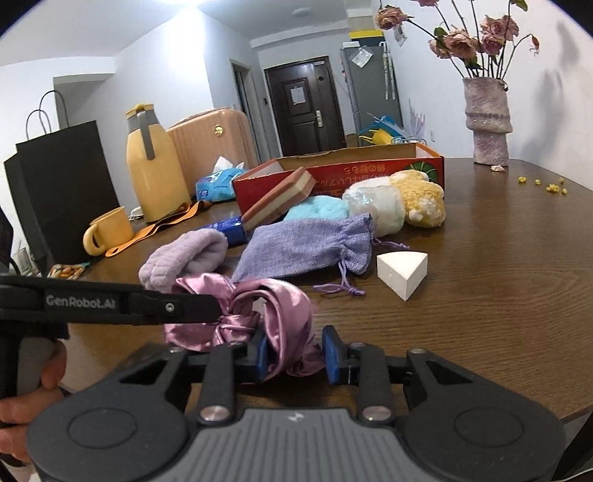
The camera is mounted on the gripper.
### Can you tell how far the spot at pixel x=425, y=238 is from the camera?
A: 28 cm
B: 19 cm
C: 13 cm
A

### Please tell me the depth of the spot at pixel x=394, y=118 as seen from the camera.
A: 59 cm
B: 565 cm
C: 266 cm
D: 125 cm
C

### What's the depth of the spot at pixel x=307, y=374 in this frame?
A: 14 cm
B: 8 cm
A

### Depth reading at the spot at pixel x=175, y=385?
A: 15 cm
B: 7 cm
B

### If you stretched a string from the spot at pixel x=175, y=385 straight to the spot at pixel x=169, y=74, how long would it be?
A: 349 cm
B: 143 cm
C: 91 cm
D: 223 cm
A

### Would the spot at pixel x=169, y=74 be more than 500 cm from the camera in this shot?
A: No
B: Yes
A

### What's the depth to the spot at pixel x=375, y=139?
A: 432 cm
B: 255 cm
B

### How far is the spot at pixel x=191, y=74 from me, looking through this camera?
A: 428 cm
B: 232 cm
B

